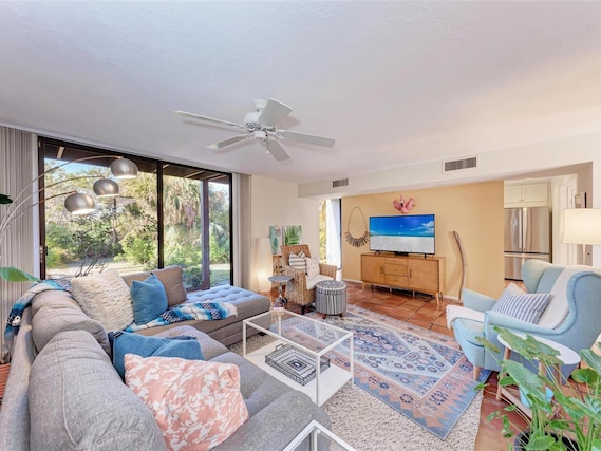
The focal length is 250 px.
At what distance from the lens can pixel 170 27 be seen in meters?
1.26

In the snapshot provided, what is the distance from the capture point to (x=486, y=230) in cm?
397

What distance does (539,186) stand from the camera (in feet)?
16.5

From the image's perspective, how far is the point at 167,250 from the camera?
3737mm

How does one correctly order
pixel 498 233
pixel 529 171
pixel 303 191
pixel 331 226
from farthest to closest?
pixel 331 226 → pixel 303 191 → pixel 498 233 → pixel 529 171

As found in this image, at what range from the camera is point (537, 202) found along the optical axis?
505 cm

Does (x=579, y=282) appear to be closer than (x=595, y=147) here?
Yes

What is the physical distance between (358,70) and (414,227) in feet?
11.7

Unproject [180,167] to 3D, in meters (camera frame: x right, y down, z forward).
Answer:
(-1.89, -0.92, 3.92)

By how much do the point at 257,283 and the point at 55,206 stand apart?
298 cm

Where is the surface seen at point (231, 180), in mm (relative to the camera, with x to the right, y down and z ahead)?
(-1256, -839, 4551)

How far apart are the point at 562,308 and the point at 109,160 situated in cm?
493

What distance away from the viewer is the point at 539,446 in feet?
2.33

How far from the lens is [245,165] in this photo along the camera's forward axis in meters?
3.97

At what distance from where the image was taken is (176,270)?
10.0 ft

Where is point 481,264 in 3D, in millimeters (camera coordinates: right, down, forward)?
(3027, 652, 4042)

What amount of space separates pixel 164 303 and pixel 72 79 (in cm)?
198

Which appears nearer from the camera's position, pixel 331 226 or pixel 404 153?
pixel 404 153

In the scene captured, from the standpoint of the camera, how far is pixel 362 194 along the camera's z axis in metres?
5.33

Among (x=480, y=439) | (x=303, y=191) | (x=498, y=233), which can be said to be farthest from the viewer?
(x=303, y=191)

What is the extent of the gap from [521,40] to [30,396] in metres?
2.64

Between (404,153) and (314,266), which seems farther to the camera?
(314,266)

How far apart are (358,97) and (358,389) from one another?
234cm
